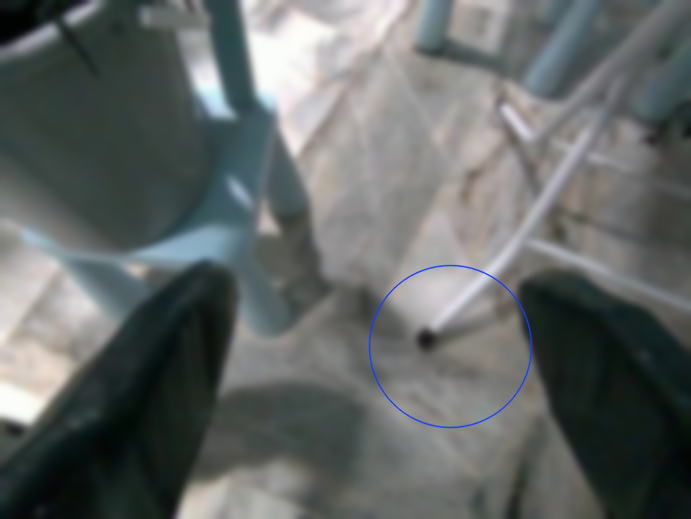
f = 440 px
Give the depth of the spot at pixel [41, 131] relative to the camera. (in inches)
13.0
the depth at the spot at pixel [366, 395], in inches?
29.4
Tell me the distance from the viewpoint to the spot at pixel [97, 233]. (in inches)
19.1
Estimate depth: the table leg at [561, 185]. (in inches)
24.5
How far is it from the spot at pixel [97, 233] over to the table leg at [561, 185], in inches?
23.9
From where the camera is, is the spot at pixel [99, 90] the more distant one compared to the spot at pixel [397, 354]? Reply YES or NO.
NO
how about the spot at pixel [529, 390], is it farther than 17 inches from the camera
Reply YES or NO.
YES
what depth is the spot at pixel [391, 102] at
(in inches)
38.8
